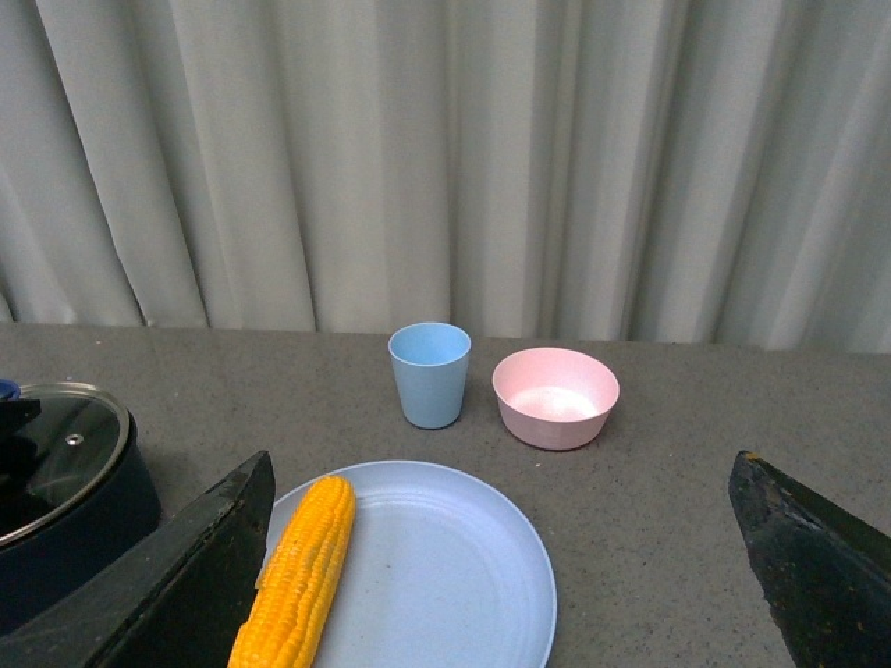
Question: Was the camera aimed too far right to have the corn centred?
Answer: Yes.

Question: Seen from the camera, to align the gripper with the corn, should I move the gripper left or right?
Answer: Left.

